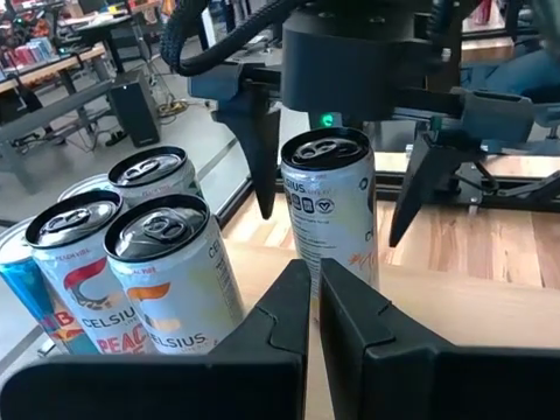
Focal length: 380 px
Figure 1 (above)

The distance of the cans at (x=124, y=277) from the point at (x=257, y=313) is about 4.8 inches.
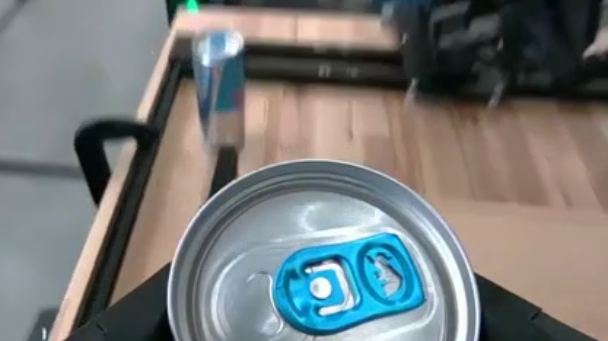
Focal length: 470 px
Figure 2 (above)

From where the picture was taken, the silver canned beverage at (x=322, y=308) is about 3.2 inches away.
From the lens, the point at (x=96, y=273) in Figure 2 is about 16.7 inches away.
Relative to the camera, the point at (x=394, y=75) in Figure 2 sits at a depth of 26.4 inches.
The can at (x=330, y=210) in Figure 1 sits 8.8 inches from the camera.
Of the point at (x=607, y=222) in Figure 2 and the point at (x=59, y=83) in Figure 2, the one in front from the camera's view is the point at (x=607, y=222) in Figure 2.
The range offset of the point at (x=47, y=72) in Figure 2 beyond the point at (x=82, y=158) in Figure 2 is 60.4 inches.
